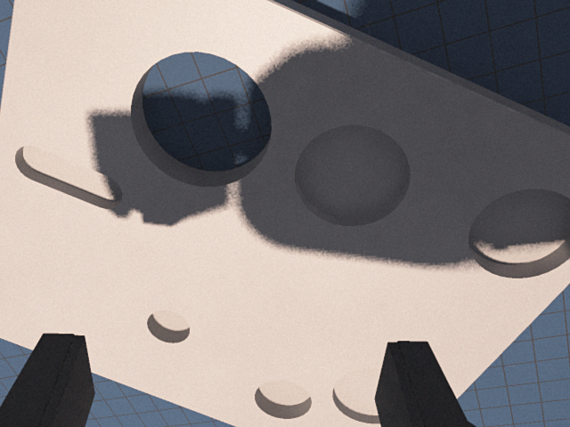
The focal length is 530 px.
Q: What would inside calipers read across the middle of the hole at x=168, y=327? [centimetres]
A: 2 centimetres
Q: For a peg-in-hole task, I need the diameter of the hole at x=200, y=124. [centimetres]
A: 5 centimetres
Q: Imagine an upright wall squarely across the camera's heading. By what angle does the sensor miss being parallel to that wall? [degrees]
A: 58 deg
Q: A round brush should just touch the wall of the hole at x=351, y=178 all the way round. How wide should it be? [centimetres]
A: 4 centimetres
